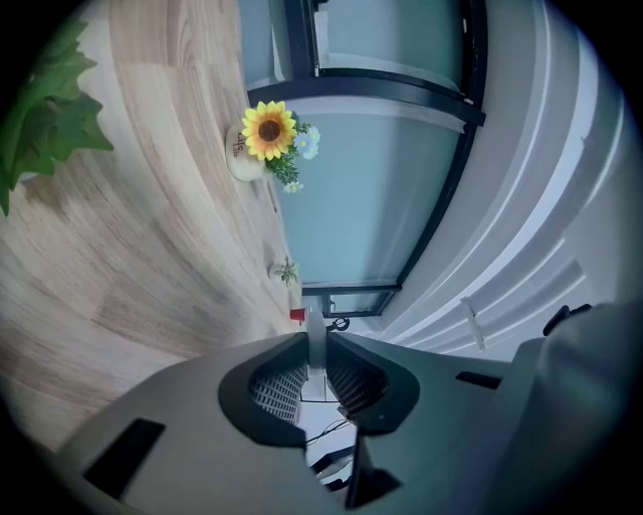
Looking at this photo, what's the depth of the spot at [370, 204]? Reply in plain English.
Answer:
The camera is separated from the spot at [370, 204] by 92.3 centimeters.
Estimate how far from the lens the spot at [400, 135] is. Reply in plain English.
Answer:
From the viewpoint of this photo, the spot at [400, 135] is 59.7 centimeters away.
From this vantage point, how far off is the spot at [394, 297]? Reply in plain English.
Answer:
The camera's distance to the spot at [394, 297] comes out to 174.4 centimeters.
Which of the spot at [314, 182] or the spot at [454, 312] is the shorter distance from the camera? Reply in plain English.
Answer:
Of the spot at [314, 182] and the spot at [454, 312], the shallower in depth is the spot at [314, 182].
How far back from the lens is the spot at [380, 312]? Reply in plain English.
Answer:
The camera is separated from the spot at [380, 312] by 212.6 centimeters.
From the spot at [314, 182], how far is the spot at [380, 312]? Reply in plain English.
Answer:
The spot at [380, 312] lies at a distance from the spot at [314, 182] of about 205.2 centimeters.
Tell me the distance from the viewpoint to the spot at [403, 243]. Reply in plain English.
Answer:
In this image, the depth of the spot at [403, 243] is roughly 117.5 centimeters.
I'm wondering how far the spot at [454, 312] is from the spot at [400, 135]. Reply in plain English.
Answer:
The spot at [454, 312] lies at a distance from the spot at [400, 135] of about 131.7 centimeters.
